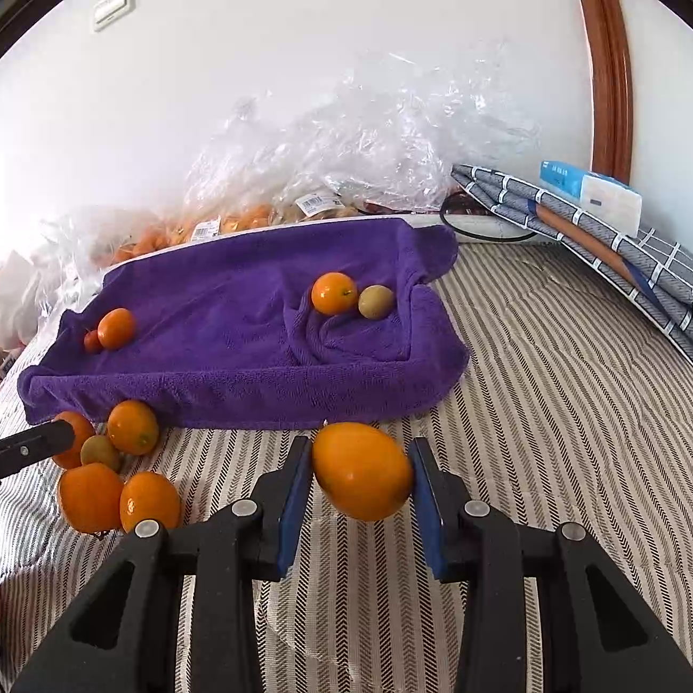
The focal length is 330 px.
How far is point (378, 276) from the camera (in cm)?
26.3
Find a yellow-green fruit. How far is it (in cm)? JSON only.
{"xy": [376, 301], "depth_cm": 21.4}
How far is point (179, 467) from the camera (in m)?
0.16
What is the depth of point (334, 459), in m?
0.10
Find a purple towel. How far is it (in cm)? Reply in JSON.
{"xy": [226, 341], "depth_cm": 22.5}
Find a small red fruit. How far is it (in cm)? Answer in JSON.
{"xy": [91, 341], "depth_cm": 23.5}
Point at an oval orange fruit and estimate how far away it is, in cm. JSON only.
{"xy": [362, 470], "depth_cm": 10.0}
